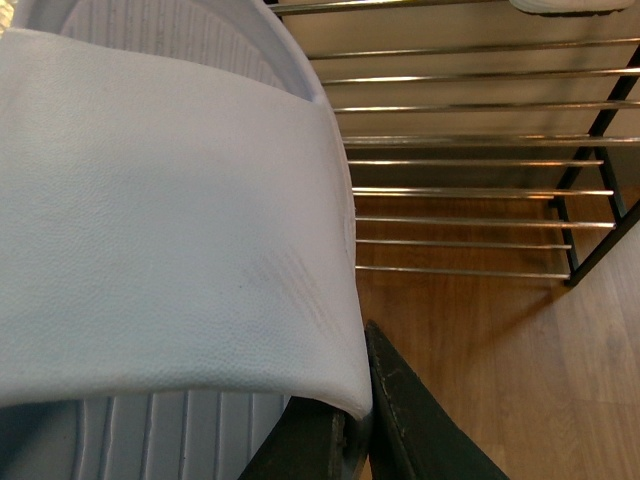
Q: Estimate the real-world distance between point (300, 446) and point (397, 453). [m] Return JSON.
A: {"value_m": 0.015}
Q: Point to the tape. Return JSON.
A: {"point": null}
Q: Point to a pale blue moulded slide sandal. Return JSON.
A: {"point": [171, 200]}
